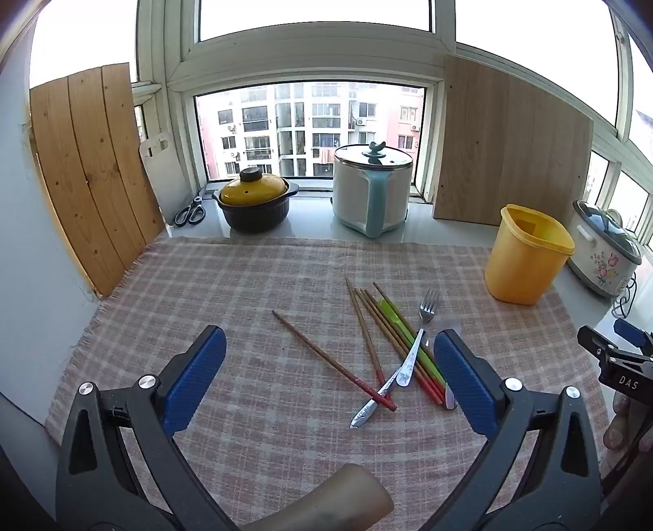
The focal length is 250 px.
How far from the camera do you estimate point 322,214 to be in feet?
1.92

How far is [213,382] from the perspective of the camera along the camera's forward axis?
26.4 cm

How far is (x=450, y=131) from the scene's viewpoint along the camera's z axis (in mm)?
468

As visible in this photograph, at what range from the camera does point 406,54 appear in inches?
15.99

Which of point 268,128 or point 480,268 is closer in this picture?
point 480,268

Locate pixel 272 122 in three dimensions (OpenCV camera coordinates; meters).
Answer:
(-0.149, -0.368, 0.601)

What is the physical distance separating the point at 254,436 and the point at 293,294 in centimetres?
22.2

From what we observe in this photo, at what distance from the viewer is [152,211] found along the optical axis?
50.2cm

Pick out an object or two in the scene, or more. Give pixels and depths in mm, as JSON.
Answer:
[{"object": "checked cloth", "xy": [245, 286], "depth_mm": 399}, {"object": "white cutting board", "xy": [163, 175], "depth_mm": 521}, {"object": "steel fork", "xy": [420, 331], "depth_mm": 314}, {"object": "yellow-lidded pot", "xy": [255, 200], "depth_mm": 476}]

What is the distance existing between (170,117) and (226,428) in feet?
2.37

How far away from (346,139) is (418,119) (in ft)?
0.67

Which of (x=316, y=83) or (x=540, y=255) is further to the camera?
(x=316, y=83)

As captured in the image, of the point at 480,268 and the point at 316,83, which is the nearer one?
the point at 480,268

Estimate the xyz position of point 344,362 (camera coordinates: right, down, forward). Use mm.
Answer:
(21, 132, 297)

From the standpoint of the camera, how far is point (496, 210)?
1.786 feet

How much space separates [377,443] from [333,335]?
0.512 feet

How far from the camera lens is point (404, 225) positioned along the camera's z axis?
55.1 centimetres

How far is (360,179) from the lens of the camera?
0.44m
